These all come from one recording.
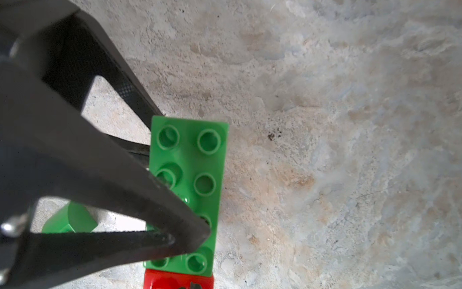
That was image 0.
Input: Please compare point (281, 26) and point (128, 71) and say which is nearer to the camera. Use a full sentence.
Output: From the camera's viewpoint, the closer of point (281, 26) and point (128, 71) is point (128, 71).
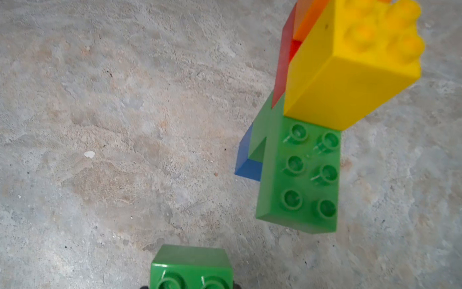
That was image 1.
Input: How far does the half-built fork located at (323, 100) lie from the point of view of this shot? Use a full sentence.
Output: The half-built fork located at (323, 100) appears at a camera distance of 4.4 inches.
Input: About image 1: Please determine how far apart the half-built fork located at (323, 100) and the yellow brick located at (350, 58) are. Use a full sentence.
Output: The half-built fork located at (323, 100) and the yellow brick located at (350, 58) sit about 0.8 inches from each other.
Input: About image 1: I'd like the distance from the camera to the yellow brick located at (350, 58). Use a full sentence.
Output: From where the picture was taken, the yellow brick located at (350, 58) is about 3.7 inches away.
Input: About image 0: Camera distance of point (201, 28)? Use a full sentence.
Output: The image puts point (201, 28) at a depth of 7.3 inches.
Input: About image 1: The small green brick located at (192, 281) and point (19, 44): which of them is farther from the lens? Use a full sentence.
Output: Measured from the camera, the farther of the small green brick located at (192, 281) and point (19, 44) is point (19, 44).
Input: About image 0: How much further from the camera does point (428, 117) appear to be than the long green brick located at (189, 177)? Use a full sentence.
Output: The distance from the camera to point (428, 117) minus the distance to the long green brick located at (189, 177) comes out to 4.7 inches.
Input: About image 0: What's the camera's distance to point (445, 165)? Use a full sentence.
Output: From the lens, point (445, 165) is about 8.5 inches away.
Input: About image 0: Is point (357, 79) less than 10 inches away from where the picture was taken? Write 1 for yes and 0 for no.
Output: 1
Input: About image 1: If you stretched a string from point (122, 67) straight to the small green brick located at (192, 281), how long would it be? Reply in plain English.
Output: Straight-line distance, point (122, 67) to the small green brick located at (192, 281): 8.8 inches.
